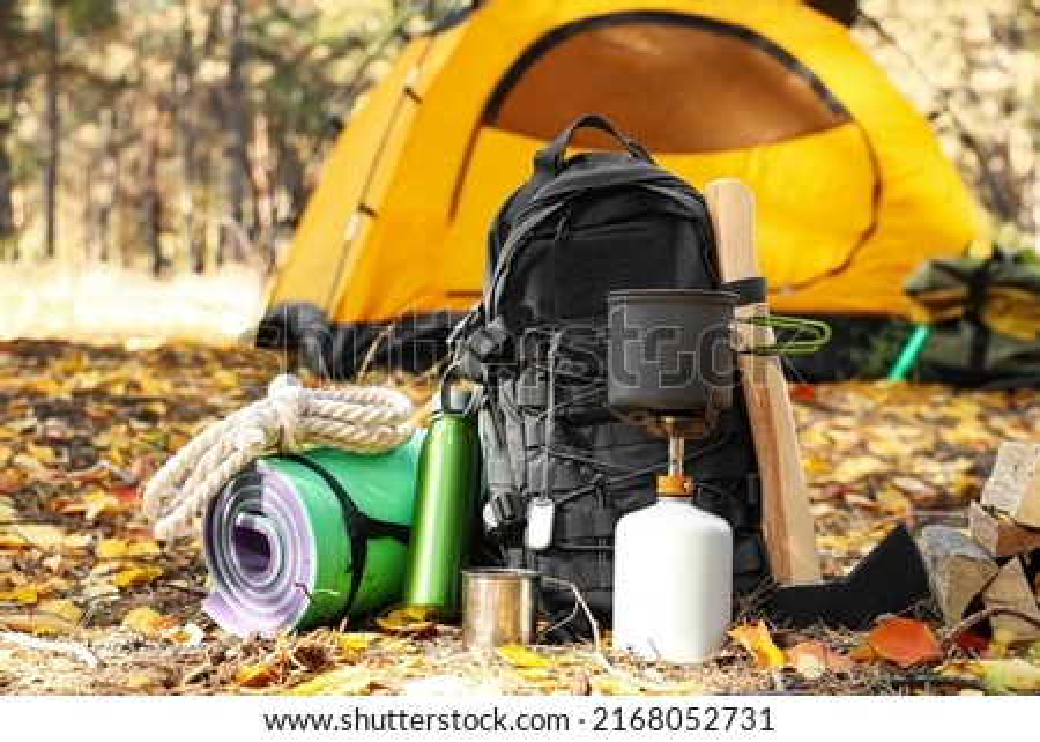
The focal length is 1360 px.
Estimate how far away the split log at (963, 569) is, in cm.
263.5
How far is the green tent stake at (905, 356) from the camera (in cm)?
644.5
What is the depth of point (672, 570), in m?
2.44
